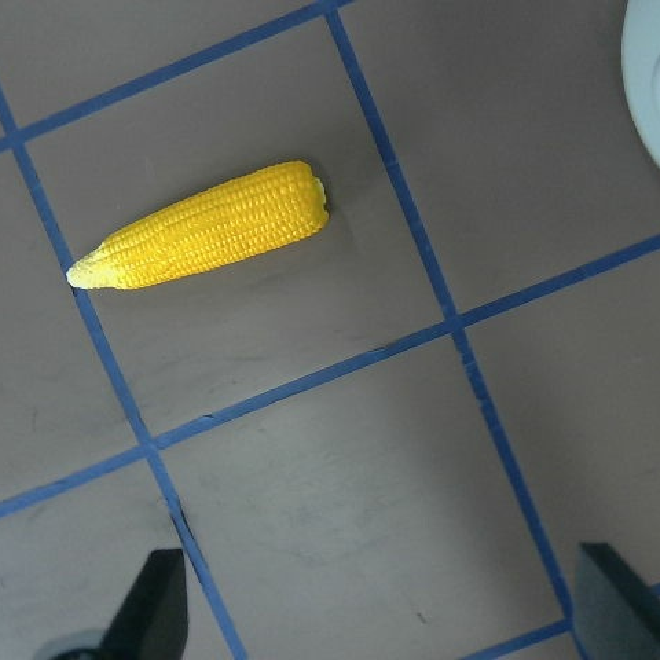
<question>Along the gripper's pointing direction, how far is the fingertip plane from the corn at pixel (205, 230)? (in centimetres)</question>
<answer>26.0 centimetres</answer>
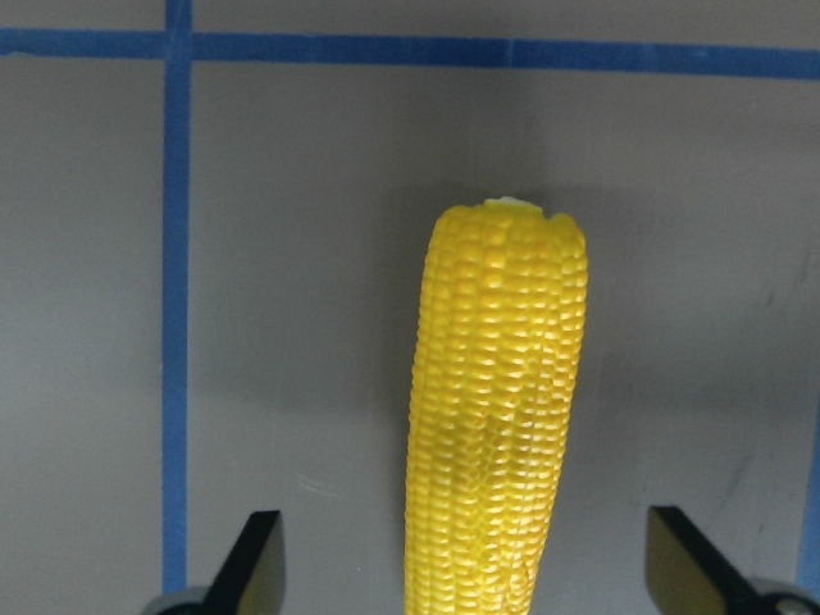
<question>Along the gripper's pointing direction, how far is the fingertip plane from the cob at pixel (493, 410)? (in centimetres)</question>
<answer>1.4 centimetres</answer>
